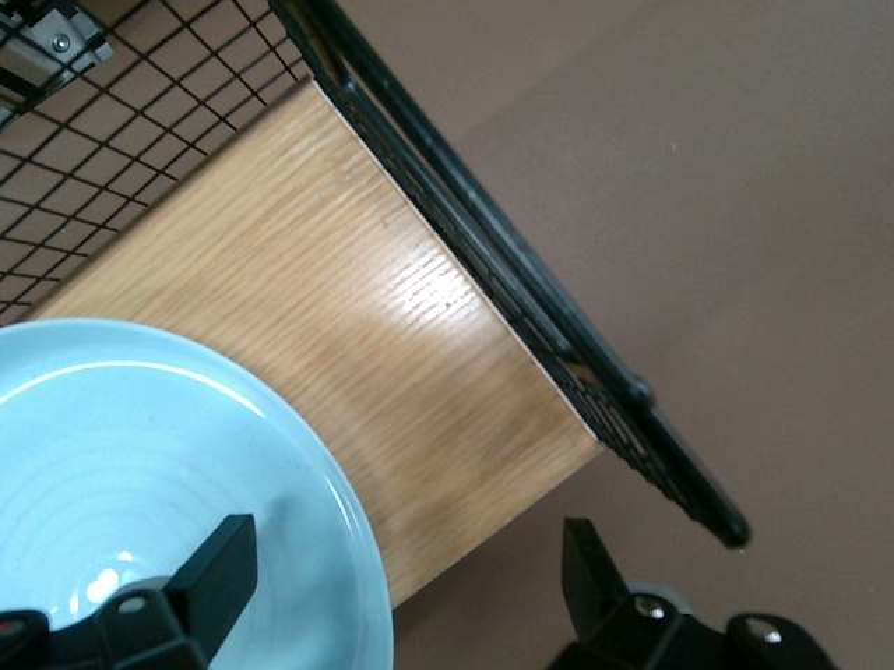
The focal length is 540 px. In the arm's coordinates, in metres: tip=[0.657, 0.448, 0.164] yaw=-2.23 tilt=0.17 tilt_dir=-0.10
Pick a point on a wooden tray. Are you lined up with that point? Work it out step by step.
Wooden tray: pixel (349, 279)
Spot straight below the gripper: (418, 524)
Offset right in the image: about -0.021 m
Offset up in the image: about 0.079 m
Image right, in the arm's axes = (cos(yaw), sin(yaw)) = (cos(-2.23), sin(-2.23)) = (-0.612, -0.790)
Image up, in the arm's axes = (-sin(yaw), cos(yaw)) = (0.790, -0.612)
Move = offset right * image right + offset up * image up = -0.021 * (-0.612, -0.790) + 0.079 * (0.790, -0.612) = (0.075, -0.032) m
New position = tip + move = (0.657, 0.448) + (0.075, -0.032) = (0.732, 0.416) m
Distance to move = sqrt(0.075^2 + (-0.032)^2) = 0.082 m
Lined up (within 0.02 m)? 0.082 >= 0.02, so no
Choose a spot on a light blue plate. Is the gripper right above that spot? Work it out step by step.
Light blue plate: pixel (140, 473)
Spot straight below the gripper: (418, 524)
Offset right in the image: about -0.088 m
Offset up in the image: about 0.018 m
Image right, in the arm's axes = (cos(yaw), sin(yaw)) = (cos(-2.23), sin(-2.23)) = (-0.612, -0.790)
Image up, in the arm's axes = (-sin(yaw), cos(yaw)) = (0.790, -0.612)
Move = offset right * image right + offset up * image up = -0.088 * (-0.612, -0.790) + 0.018 * (0.790, -0.612) = (0.068, 0.059) m
New position = tip + move = (0.657, 0.448) + (0.068, 0.059) = (0.725, 0.507) m
Distance to move = sqrt(0.068^2 + 0.059^2) = 0.090 m
Lined up (within 0.02 m)? 0.090 >= 0.02, so no
